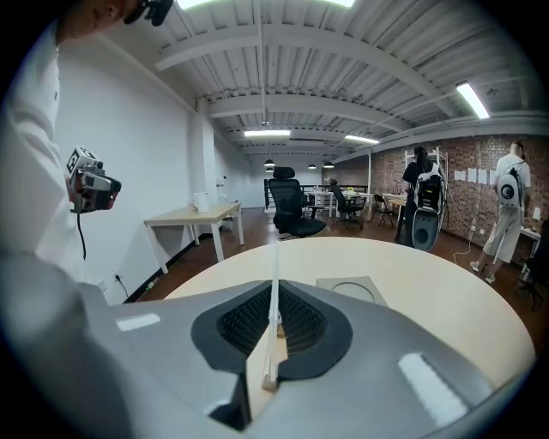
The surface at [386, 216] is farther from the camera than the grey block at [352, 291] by 314 centimetres.
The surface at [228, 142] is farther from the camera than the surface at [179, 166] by 208 centimetres.
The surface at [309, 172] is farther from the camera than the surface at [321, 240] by 499 centimetres.
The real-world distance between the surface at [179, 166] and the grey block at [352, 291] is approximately 253 centimetres.
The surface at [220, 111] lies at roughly 207 centimetres from the camera.
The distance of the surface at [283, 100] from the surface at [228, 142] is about 249 centimetres.
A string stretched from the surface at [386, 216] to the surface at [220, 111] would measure 521 centimetres.
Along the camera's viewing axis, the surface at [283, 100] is 207 centimetres out.
